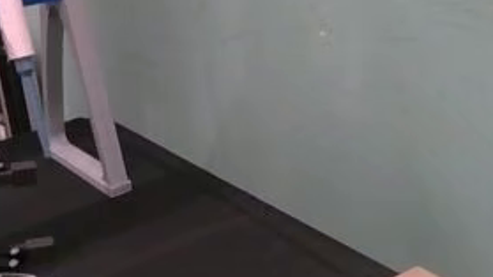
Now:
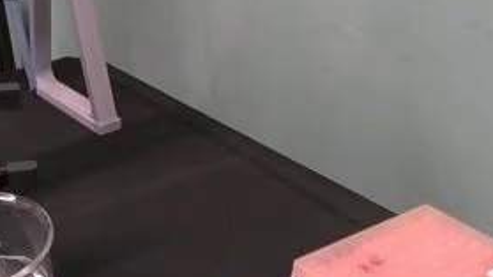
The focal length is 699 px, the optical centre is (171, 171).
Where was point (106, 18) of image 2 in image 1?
[116, 72]
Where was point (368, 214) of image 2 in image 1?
[370, 272]
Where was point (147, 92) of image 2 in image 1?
[155, 151]
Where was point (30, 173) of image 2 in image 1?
[48, 248]
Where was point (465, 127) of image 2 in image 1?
[463, 177]
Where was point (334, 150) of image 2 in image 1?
[340, 199]
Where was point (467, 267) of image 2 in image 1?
out of view
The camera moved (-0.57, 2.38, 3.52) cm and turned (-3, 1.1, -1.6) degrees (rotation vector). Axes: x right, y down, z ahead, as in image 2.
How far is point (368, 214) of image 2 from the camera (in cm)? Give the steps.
Same point in image 1: (370, 272)
Lens distortion: small
With the camera's turn undone = (370, 272) rotated by (3, -1.1, 1.6) degrees = (352, 240)
Shift in y = 240 − 214 = 26 px
Pixels from centre = 240 − 171 = 69 px
Depth = (focal length × move down − pixels from centre × move ahead) / shift = (699 × 2.38 − 69 × 3.52) / 26 = (1663.62 − 242.88) / 26 = 1420.74 / 26 = 54.6 cm
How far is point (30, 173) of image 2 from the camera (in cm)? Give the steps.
Same point in image 1: (48, 248)
Lens distortion: small
With the camera's turn undone = (48, 248) rotated by (3, -1.1, 1.6) degrees = (33, 208)
Shift in y = 208 − 173 = 35 px
Pixels from centre = 208 − 171 = 37 px
Depth = (focal length × move down − pixels from centre × move ahead) / shift = (699 × 2.38 − 37 × 3.52) / 35 = (1663.62 − 130.24) / 35 = 1533.38 / 35 = 43.8 cm
